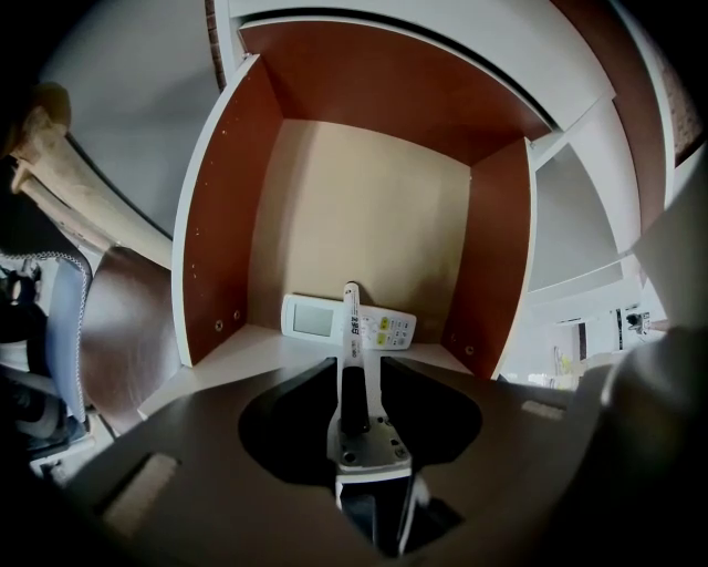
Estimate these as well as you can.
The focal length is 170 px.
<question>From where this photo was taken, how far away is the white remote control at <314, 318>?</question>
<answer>18.7 cm</answer>
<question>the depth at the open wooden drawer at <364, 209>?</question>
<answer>19.1 cm</answer>
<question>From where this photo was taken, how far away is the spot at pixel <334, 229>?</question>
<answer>19.2 cm</answer>
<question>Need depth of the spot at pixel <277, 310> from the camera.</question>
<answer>19.7 cm</answer>
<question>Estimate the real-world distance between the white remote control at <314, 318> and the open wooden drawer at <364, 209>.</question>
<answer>14.0 cm</answer>
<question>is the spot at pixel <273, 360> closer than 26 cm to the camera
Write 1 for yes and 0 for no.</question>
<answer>1</answer>
